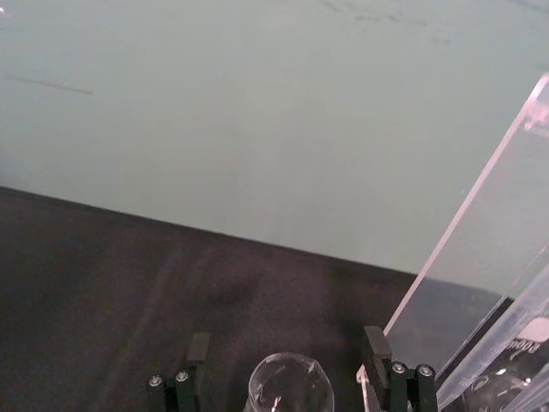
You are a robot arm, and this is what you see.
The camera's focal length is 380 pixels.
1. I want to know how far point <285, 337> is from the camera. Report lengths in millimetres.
245 mm.
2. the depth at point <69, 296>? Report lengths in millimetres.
234 mm.
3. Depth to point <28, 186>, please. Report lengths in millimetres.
647 mm.
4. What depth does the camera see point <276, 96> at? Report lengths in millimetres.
520 mm.
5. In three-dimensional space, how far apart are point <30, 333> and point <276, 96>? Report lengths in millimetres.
409 mm.
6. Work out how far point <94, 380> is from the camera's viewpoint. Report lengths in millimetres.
198 mm.
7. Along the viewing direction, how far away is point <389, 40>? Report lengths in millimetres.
464 mm.
